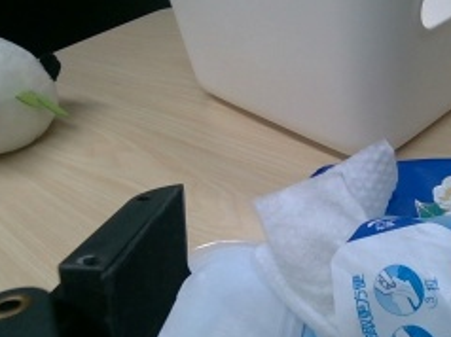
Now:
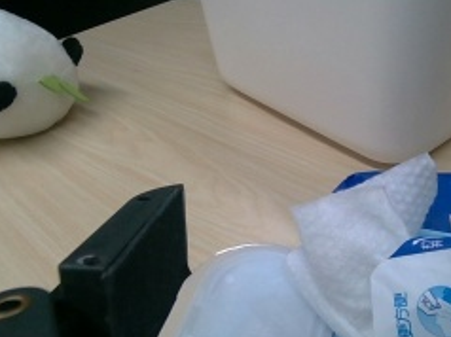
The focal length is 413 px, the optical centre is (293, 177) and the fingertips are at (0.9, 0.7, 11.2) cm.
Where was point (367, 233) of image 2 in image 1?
[327, 220]
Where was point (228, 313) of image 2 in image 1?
[200, 309]
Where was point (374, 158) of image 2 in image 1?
[347, 152]
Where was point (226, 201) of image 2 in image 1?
[205, 205]
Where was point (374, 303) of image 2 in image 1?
[334, 288]
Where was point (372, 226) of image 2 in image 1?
[332, 213]
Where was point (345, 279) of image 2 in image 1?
[309, 266]
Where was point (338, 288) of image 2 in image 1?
[302, 276]
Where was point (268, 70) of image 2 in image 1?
[241, 74]
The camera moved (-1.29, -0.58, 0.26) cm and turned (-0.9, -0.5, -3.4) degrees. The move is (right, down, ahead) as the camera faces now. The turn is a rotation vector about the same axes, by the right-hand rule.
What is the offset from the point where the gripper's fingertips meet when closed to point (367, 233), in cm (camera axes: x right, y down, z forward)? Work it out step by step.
Same point in image 1: (327, 220)
Lens distortion: small
With the camera's turn undone = (327, 220) rotated by (0.9, 0.5, 3.4) degrees = (328, 216)
Shift in x = 328 − 367 = -39 px
Pixels from centre = 328 − 293 = 35 px
Depth = (focal length × move right − pixels from centre × move ahead) ÷ shift = (413 × (-1.29) − 35 × 0.26) ÷ (-39) = (-532.77 − 9.1) ÷ (-39) = -541.87 ÷ (-39) = 13.9 cm
Right of the camera = (x − centre x) × depth ÷ focal length = (367 − 293) × 13.9 ÷ 413 = 2.5 cm
Down from the camera = (y − centre y) × depth ÷ focal length = (233 − 177) × 13.9 ÷ 413 = 1.9 cm
Offset = (right, down, depth) − fingertips = (2.5, 1.9, 13.9) − (0.9, 0.7, 11.2) = (1.6, 1.2, 2.7) cm
Would closing now pinch that exact spot? no
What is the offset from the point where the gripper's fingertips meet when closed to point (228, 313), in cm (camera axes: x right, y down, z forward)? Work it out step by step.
Same point in image 1: (200, 309)
Lens distortion: small
With the camera's turn undone = (200, 309) rotated by (0.9, 0.5, 3.4) degrees = (197, 296)
Shift in x = 197 − 228 = -31 px
Pixels from centre = 197 − 293 = -96 px
Depth = (focal length × move right − pixels from centre × move ahead) ÷ shift = (413 × (-1.29) − (-96) × 0.26) ÷ (-31) = (-532.77 − (-24.96)) ÷ (-31) = -507.81 ÷ (-31) = 16.4 cm
Right of the camera = (x − centre x) × depth ÷ focal length = (228 − 293) × 16.4 ÷ 413 = -2.6 cm
Down from the camera = (y − centre y) × depth ÷ focal length = (313 − 177) × 16.4 ÷ 413 = 5.4 cm
Offset = (right, down, depth) − fingertips = (-2.6, 5.4, 16.4) − (0.9, 0.7, 11.2) = (-3.5, 4.7, 5.2) cm
Would closing now pinch that exact spot? no
